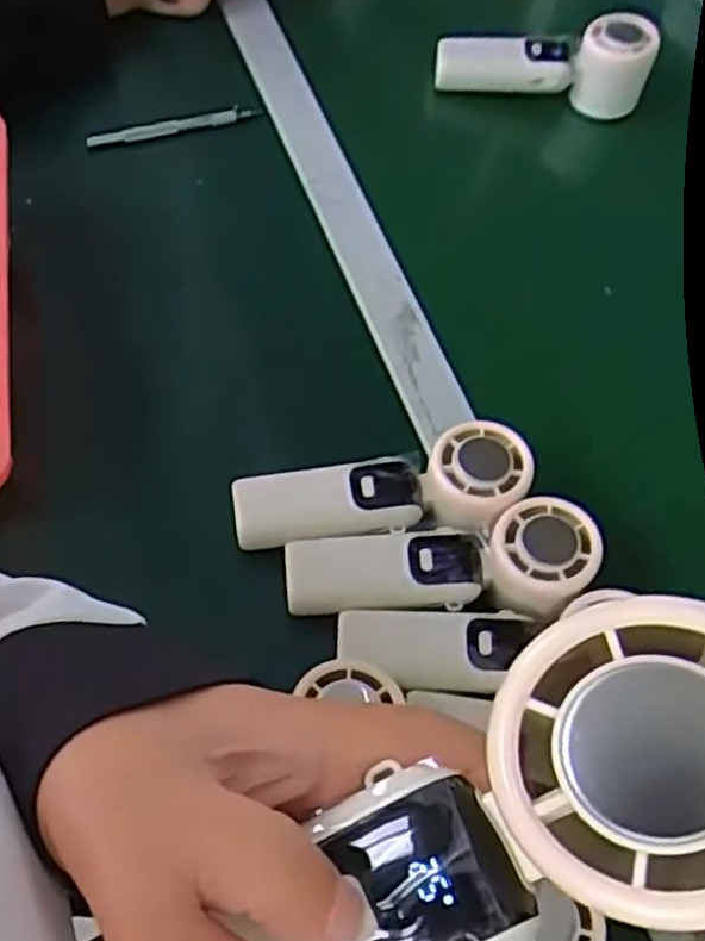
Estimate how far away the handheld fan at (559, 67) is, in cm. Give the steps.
Edge pixels: (434, 65), (653, 65)
Physical size across the view ≈ 17.6 cm
Size in pixels = 653 - 434 = 219 px
Focal length ≈ 870 px
Distance = focal length * physical size / size in pixels = 870 * 17.6 / 219 = 69.9 cm
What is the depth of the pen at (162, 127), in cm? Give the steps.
Edge pixels: (85, 145), (260, 111)
Physical size across the view ≈ 13.7 cm
Size in pixels = sqrt((260 - 85)^2 + (145 - 111)^2) = 178 px
Distance = focal length * physical size / size in pixels = 870 * 13.7 / 178 = 67.0 cm
